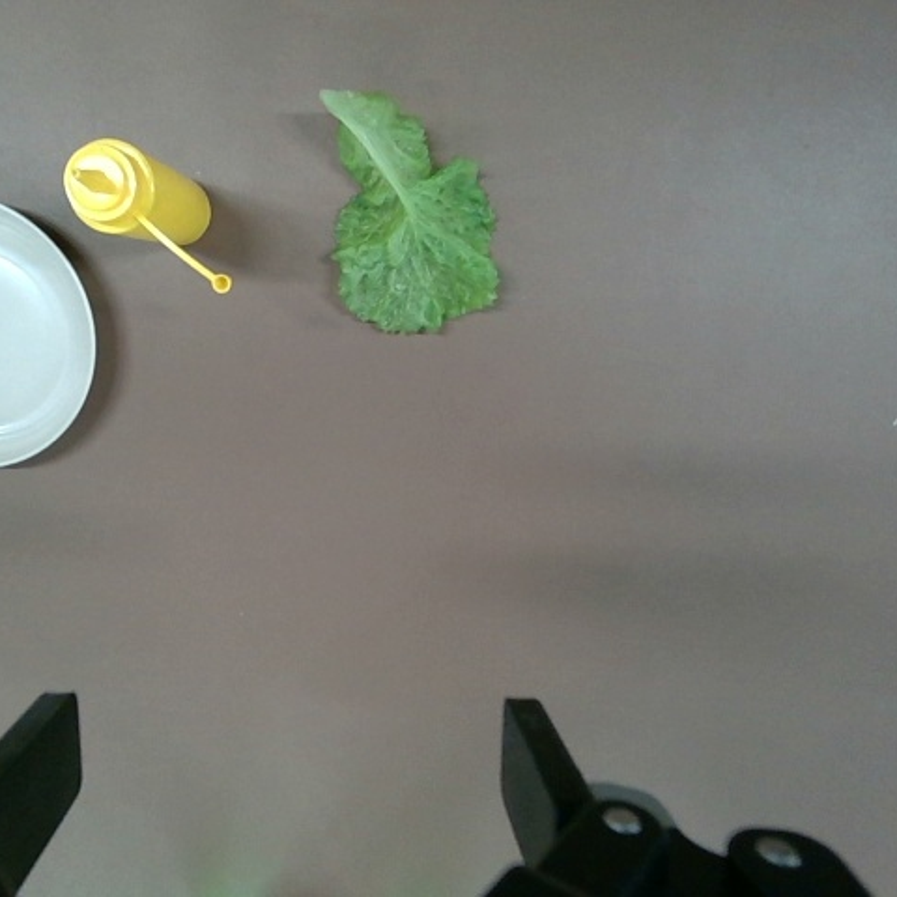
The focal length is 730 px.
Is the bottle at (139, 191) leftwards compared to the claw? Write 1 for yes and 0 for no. 1
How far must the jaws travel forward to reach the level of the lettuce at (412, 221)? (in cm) Approx. 34.1 cm
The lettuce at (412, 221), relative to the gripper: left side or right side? Right
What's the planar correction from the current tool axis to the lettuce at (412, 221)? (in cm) 5.9 cm right, 17.5 cm up
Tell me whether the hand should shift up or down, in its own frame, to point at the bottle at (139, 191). Up
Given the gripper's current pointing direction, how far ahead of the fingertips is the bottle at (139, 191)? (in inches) Approx. 9.2 in
